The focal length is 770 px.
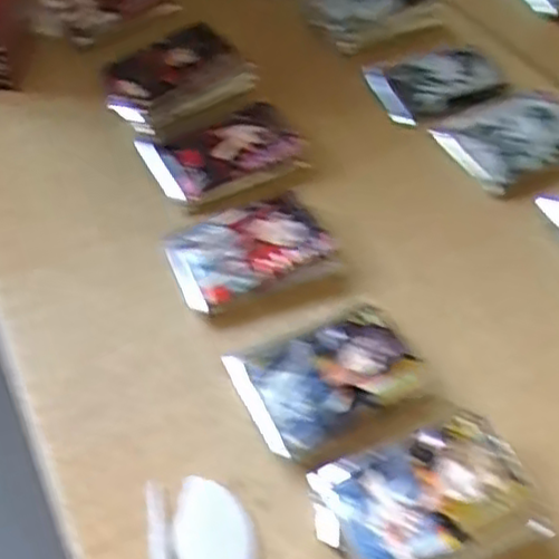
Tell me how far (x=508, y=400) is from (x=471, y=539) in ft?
0.312

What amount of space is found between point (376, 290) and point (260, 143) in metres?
0.122

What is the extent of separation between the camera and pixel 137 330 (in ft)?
1.387

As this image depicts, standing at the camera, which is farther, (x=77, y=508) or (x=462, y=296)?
(x=462, y=296)

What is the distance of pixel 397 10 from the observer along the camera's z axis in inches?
22.67

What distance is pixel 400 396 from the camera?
40.1 centimetres

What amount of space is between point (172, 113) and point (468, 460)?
0.929 ft

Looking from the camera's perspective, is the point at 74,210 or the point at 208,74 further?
the point at 208,74

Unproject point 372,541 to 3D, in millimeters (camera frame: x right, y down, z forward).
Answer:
(42, 119, 355)

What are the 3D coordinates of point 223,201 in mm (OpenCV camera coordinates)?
(-35, -48, 471)

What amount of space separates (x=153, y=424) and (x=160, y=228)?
121mm

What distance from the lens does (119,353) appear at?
0.416 meters

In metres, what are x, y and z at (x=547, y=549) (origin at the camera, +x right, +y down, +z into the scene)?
(0.128, 0.130, 0.381)

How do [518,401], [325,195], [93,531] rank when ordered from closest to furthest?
[93,531] → [518,401] → [325,195]

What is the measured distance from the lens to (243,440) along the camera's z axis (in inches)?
15.65

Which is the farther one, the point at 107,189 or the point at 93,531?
the point at 107,189

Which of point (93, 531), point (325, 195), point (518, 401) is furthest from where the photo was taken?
point (325, 195)

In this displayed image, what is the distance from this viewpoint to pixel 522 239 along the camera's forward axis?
1.622 feet

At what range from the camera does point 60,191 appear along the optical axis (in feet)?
1.521

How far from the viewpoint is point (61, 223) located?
0.448m

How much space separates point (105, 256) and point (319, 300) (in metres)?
0.127

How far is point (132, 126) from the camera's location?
0.498m

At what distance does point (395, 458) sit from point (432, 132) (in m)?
0.256
